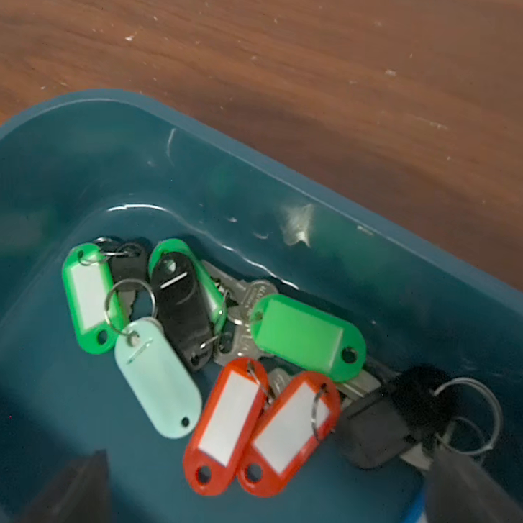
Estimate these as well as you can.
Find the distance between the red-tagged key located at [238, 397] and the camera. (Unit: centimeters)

18.9

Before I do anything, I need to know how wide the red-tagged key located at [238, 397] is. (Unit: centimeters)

2.0

